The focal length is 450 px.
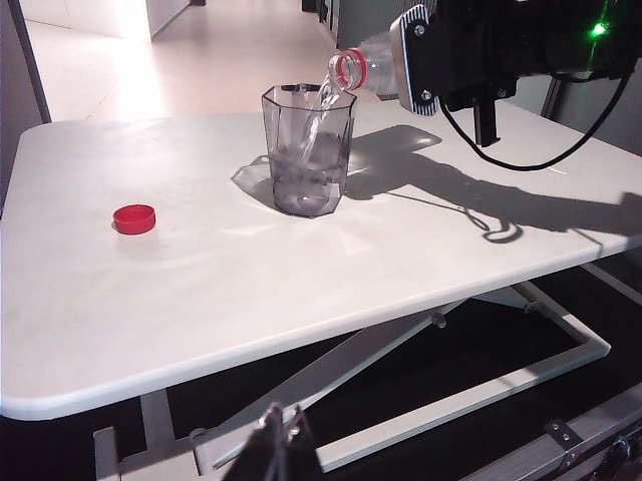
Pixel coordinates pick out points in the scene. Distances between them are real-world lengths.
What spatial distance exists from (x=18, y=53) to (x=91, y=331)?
2495mm

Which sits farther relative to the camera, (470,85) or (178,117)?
(178,117)

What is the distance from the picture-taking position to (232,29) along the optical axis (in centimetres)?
564.8

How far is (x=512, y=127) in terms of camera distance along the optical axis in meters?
0.69

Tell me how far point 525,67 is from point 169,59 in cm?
496.5

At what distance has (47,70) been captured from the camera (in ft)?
13.34

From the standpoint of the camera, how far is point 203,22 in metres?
5.72

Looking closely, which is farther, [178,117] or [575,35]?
[178,117]

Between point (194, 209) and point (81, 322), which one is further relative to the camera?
point (194, 209)

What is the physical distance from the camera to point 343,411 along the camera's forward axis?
51.0 centimetres

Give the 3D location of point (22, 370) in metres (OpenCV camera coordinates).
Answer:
(-0.176, 0.074, 0.261)

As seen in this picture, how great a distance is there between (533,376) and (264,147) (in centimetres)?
44.9

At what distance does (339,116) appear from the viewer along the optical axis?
38.0 centimetres

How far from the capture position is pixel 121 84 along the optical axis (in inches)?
152.70

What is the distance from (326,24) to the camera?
20.923ft

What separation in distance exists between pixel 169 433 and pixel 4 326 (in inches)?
8.57

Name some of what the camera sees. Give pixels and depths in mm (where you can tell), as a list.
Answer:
- mineral water bottle [362, 69]
- table [200, 292]: 330 mm
- mug [307, 150]: 393 mm
- small red cap [133, 216]: 392 mm

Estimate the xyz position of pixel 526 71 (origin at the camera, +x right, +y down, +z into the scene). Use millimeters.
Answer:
(155, -134, 361)
